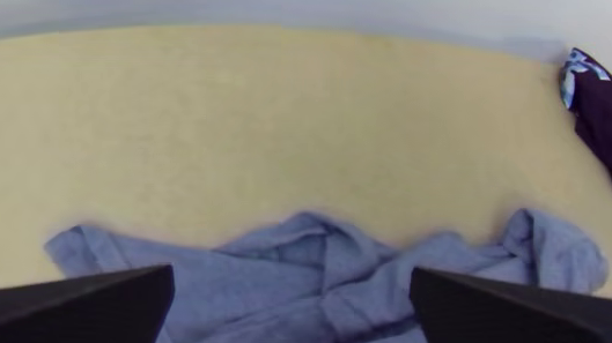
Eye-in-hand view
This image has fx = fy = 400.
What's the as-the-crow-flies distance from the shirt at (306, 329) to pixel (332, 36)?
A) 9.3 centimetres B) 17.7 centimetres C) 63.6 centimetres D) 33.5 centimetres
D
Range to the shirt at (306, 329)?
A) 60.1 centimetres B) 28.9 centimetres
B
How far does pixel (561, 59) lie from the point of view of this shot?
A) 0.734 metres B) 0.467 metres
A
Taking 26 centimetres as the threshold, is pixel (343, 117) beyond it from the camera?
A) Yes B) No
A
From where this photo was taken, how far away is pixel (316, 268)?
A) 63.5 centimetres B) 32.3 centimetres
B
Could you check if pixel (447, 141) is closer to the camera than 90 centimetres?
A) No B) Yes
B
